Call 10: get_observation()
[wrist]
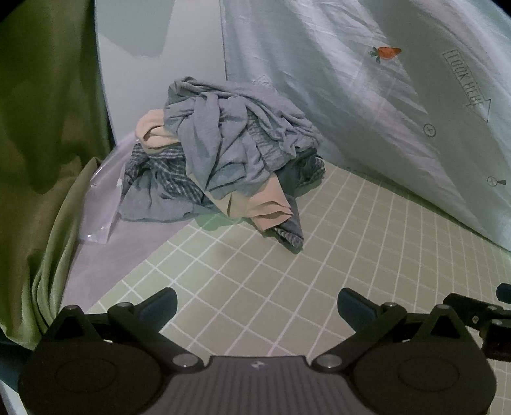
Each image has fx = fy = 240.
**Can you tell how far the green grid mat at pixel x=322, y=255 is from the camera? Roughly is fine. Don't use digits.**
thirty-three centimetres

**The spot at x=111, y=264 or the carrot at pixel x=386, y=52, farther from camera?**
the carrot at pixel x=386, y=52

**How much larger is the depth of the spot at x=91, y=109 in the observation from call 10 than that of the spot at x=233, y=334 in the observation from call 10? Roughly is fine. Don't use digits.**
eighteen centimetres

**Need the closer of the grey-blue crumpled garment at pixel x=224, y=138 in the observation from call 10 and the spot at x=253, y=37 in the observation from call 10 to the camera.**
the grey-blue crumpled garment at pixel x=224, y=138 in the observation from call 10

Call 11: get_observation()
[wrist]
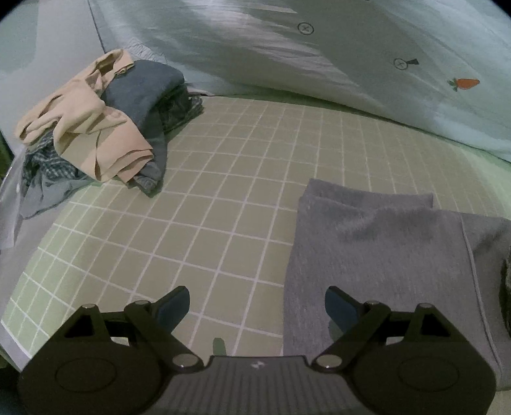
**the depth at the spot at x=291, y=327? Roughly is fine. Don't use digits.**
eighteen centimetres

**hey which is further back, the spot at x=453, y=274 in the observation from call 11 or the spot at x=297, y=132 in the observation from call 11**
the spot at x=297, y=132 in the observation from call 11

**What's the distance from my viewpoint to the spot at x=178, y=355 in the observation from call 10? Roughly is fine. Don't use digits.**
six centimetres

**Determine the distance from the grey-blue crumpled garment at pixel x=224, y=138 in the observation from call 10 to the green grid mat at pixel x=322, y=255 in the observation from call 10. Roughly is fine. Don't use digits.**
twenty-two centimetres

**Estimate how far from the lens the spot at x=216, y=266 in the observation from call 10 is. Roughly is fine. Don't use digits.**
thirty-one centimetres

